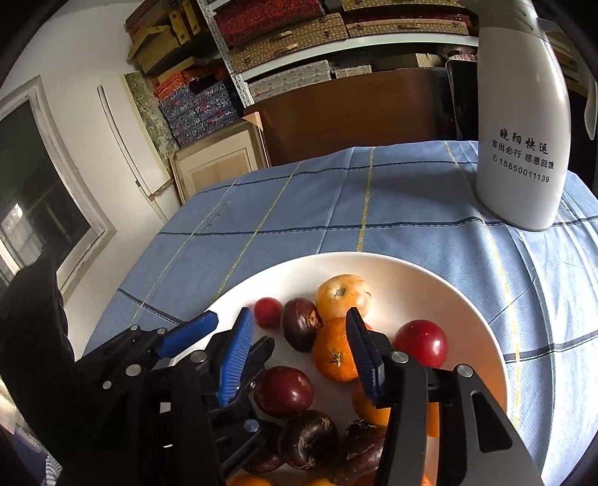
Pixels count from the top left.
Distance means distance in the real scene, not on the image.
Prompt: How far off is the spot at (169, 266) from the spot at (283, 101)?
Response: 89.6 cm

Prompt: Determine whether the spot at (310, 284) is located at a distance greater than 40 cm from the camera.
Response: No

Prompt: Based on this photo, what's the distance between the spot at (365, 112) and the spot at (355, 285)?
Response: 92.7 cm

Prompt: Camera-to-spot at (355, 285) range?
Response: 16.6 cm

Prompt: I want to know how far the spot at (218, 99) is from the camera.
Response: 97.4 cm

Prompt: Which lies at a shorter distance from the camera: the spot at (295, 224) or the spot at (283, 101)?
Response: The spot at (295, 224)

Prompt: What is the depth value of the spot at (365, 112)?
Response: 81.2 cm

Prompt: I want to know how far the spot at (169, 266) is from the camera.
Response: 35.3 cm

